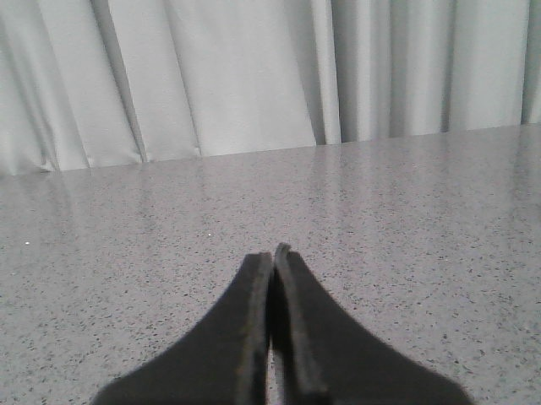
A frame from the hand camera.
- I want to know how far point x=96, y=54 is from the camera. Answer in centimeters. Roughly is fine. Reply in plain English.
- The camera is separated from point x=96, y=54 by 63 centimeters.
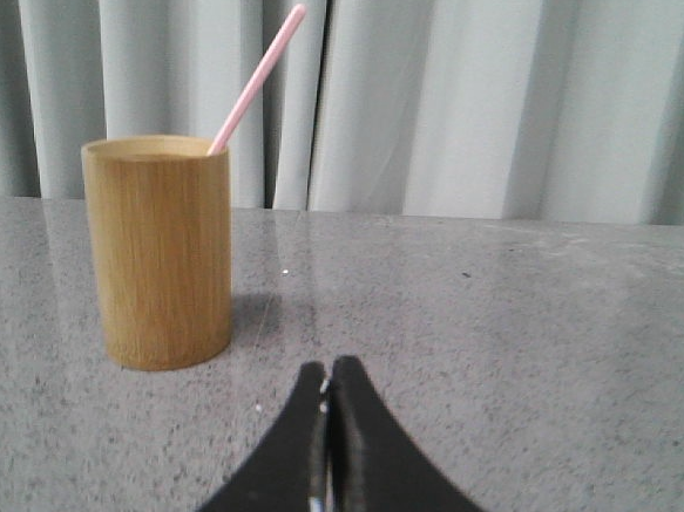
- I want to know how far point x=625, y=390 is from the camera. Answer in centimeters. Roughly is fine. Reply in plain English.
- The camera is separated from point x=625, y=390 by 36 centimeters.
